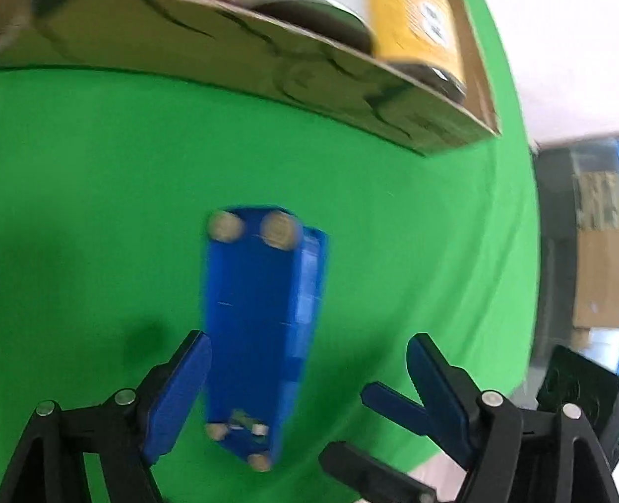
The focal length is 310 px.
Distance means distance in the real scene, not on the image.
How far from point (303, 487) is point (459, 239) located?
0.892 feet

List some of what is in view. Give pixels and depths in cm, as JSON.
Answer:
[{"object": "cardboard box", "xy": [356, 72], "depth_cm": 13.9}, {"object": "yellow jar", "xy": [416, 18], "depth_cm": 13.0}, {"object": "green desk", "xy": [84, 231], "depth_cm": 11.5}, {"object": "blue stapler", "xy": [257, 330], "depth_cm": 13.6}]

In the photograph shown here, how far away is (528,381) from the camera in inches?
67.40

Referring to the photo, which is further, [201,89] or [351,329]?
[351,329]

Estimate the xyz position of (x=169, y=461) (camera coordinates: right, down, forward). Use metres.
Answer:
(-0.081, 0.122, 0.134)

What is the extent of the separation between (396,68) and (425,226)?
0.148m

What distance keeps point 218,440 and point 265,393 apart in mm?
54

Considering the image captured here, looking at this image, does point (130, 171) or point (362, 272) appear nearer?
point (130, 171)

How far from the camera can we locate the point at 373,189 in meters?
0.218

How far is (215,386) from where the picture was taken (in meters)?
0.149

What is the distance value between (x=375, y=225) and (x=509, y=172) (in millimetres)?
330

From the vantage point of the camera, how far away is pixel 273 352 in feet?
0.435

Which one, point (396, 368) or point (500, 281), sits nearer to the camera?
point (396, 368)

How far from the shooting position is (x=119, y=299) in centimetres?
12.6

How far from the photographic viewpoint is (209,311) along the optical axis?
150 mm

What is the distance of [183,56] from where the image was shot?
12.1 cm

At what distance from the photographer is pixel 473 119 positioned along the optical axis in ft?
0.573

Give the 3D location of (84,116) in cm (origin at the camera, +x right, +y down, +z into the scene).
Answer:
(-11.2, -6.7, 11.1)
